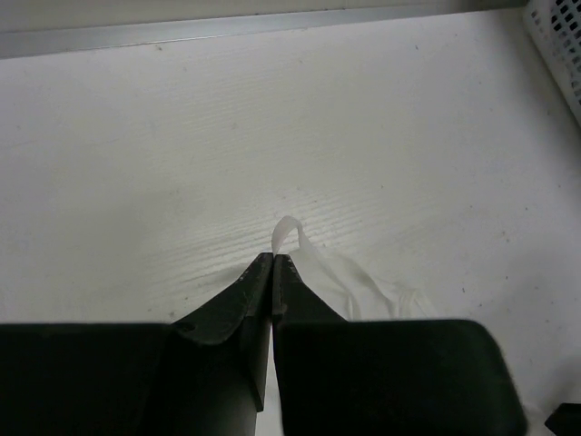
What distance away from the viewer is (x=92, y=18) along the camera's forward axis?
0.854 feet

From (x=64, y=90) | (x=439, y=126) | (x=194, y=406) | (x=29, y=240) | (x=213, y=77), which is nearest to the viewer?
(x=194, y=406)

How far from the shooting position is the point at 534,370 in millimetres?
303

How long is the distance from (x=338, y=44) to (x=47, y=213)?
0.277 meters

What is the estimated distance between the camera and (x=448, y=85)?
359 mm

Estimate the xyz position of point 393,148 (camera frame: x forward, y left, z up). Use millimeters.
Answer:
(316, -98, 67)

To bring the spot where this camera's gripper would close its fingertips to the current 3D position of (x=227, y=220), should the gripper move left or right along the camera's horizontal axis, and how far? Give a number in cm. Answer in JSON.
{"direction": "left", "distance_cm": 3.6}

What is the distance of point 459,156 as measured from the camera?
33.9 centimetres

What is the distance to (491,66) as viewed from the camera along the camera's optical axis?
38.9 cm

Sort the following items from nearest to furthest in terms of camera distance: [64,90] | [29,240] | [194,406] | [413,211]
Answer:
[194,406] → [29,240] → [64,90] → [413,211]

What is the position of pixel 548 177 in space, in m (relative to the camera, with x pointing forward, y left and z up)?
(0.371, -0.281, 0.048)

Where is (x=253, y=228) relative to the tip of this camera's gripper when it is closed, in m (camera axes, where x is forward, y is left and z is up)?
(0.109, 0.017, 0.013)

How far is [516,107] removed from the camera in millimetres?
384

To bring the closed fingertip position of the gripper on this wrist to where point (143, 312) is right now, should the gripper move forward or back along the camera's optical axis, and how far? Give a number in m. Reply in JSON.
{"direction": "forward", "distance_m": 0.073}

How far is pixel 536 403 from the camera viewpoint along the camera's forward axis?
29.4cm

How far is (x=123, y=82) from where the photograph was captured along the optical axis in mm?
256

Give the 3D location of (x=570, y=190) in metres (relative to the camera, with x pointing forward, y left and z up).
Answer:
(0.376, -0.308, 0.035)

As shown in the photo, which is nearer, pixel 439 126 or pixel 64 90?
pixel 64 90

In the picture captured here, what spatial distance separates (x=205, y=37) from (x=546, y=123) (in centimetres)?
37.6

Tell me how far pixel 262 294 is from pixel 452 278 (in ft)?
0.818

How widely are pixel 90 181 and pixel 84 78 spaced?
0.254ft

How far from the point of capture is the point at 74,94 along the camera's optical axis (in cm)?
24.3

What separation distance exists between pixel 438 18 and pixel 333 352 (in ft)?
1.481

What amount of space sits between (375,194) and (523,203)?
17.0 cm

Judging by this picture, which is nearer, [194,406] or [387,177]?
[194,406]

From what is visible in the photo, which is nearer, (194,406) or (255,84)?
(194,406)

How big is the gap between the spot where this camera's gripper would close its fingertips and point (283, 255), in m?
0.009
